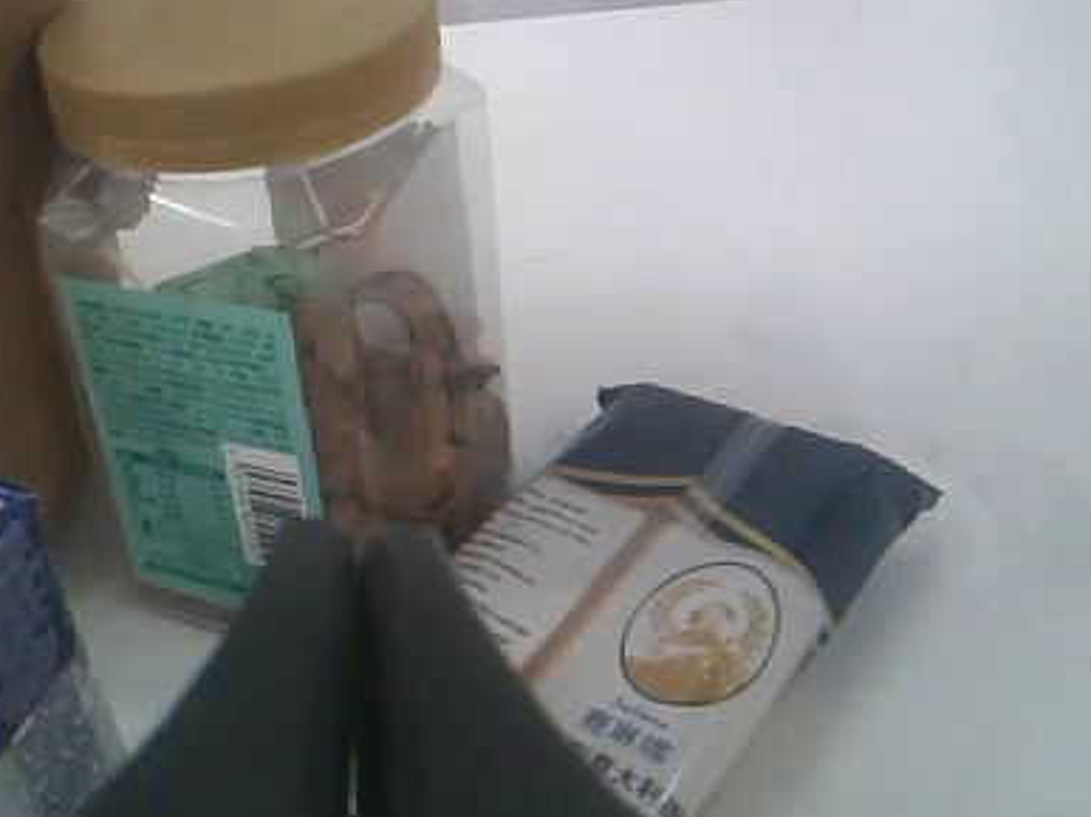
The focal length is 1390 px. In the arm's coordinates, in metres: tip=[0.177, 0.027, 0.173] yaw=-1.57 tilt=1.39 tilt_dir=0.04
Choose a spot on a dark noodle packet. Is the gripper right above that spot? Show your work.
Dark noodle packet: at (688, 583)
Where the gripper would land: below the picture
Offset right in the picture ~ 0.053 m
Offset up in the picture ~ 0.166 m
Picture right, in the arm's axes = (cos(yaw), sin(yaw)) = (cos(-1.57), sin(-1.57)) = (0.001, -1.000)
Picture up, in the arm's axes = (-sin(yaw), cos(yaw)) = (1.000, 0.001)
Move = offset right * picture right + offset up * picture up = 0.053 * (0.001, -1.000) + 0.166 * (1.000, 0.001) = (0.166, -0.053) m
Goal = tip + move = (0.177, 0.027) + (0.166, -0.053) = (0.343, -0.026) m
Length of the move = sqrt(0.166**2 + (-0.053)**2) = 0.174 m
Lined up (within 0.02 m)? 0.174 >= 0.02, so no
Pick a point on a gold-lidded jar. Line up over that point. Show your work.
Gold-lidded jar: at (264, 278)
Where the gripper would land: below the picture
Offset right in the picture ~ -0.035 m
Offset up in the picture ~ 0.186 m
Picture right, in the arm's axes = (cos(yaw), sin(yaw)) = (cos(-1.57), sin(-1.57)) = (0.001, -1.000)
Picture up, in the arm's axes = (-sin(yaw), cos(yaw)) = (1.000, 0.001)
Move = offset right * picture right + offset up * picture up = -0.035 * (0.001, -1.000) + 0.186 * (1.000, 0.001) = (0.186, 0.035) m
Goal = tip + move = (0.177, 0.027) + (0.186, 0.035) = (0.363, 0.062) m
Length of the move = sqrt(0.186**2 + 0.035**2) = 0.189 m
Lined up before moving (within 0.02 m)? 0.189 >= 0.02, so no
